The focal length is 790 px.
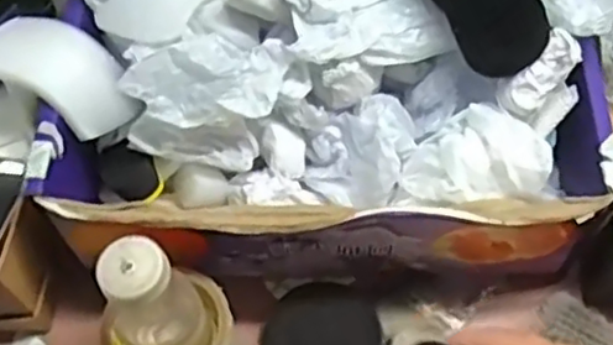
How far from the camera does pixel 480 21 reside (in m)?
0.53

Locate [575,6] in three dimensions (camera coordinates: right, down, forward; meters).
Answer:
(0.187, -0.115, 0.532)

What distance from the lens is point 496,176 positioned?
0.55 m

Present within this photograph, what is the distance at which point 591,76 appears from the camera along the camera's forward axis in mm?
554

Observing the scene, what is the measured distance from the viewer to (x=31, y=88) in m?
0.56

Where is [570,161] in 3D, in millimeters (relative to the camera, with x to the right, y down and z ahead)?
(200, -8, 586)

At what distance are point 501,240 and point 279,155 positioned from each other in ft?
0.58

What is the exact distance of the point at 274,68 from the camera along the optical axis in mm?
567

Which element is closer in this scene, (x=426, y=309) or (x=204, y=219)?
(x=204, y=219)

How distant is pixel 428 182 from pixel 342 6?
14.1cm

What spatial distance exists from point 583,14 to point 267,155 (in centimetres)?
25.2

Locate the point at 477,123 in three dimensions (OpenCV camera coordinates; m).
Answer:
(0.123, -0.035, 0.558)

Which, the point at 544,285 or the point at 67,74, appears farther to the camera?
the point at 544,285

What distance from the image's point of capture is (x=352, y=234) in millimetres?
567

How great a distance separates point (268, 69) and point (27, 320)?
0.27m

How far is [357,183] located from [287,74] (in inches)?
3.85

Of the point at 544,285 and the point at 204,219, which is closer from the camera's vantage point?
the point at 204,219

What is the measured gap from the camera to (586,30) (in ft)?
1.73

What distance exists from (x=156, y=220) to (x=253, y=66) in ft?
0.41

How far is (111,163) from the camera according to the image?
2.052 ft

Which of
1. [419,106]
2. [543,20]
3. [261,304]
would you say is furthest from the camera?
[261,304]

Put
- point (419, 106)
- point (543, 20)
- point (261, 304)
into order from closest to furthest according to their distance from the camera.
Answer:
point (543, 20)
point (419, 106)
point (261, 304)

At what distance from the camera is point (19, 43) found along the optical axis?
56.9cm
